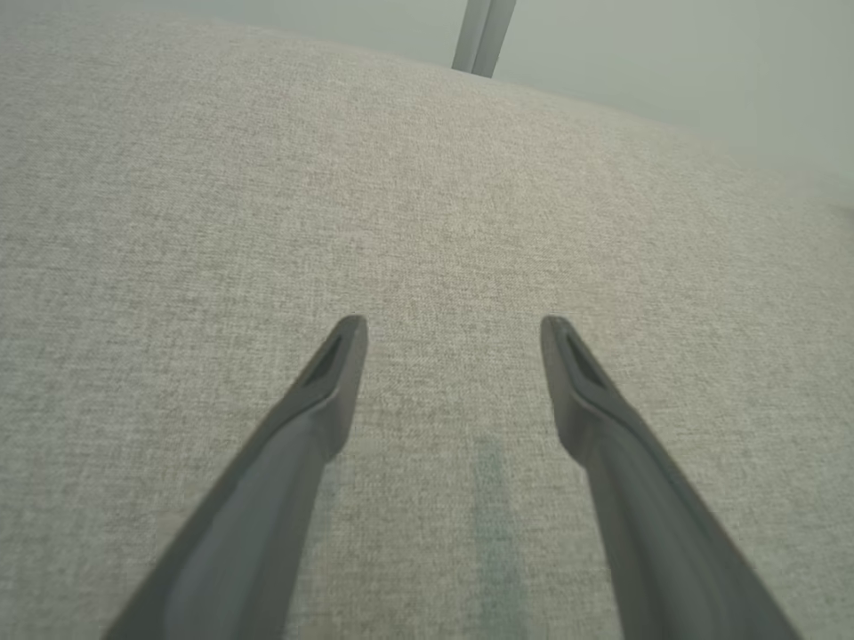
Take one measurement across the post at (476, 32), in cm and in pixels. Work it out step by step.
Actual size ≈ 6.9 cm
Opposite edges: (460, 28), (504, 39)
Size in the image = √((504 − 460)² + (39 − 28)²) = 45 px
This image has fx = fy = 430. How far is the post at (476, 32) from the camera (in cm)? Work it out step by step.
Depth = focal length × actual size / size in the image = 430 × 6.9 / 45 = 65.9 cm
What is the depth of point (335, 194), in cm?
18.6
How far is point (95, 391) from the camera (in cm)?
11.3
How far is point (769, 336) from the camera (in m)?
0.199
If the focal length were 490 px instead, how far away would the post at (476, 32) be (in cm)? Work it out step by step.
Depth = focal length × actual size / size in the image = 490 × 6.9 / 45 = 75.1 cm
